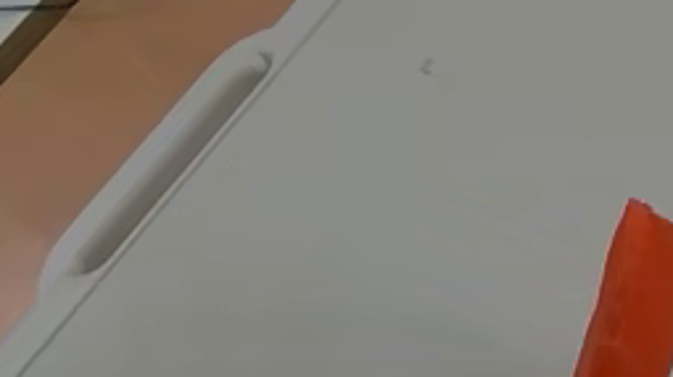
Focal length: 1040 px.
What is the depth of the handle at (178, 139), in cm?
37.5
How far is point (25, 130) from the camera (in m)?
0.780
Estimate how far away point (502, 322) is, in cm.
28.9
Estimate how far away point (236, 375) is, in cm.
31.1
